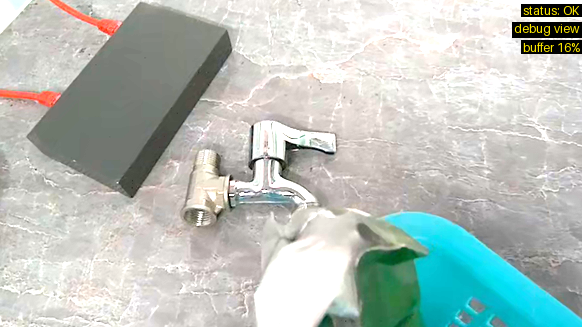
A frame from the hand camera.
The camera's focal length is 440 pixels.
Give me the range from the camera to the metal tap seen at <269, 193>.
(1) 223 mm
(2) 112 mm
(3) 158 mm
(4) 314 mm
4
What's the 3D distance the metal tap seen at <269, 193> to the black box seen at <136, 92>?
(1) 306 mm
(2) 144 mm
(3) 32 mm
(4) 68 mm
2
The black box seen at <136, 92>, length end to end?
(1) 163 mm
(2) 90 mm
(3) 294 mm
1
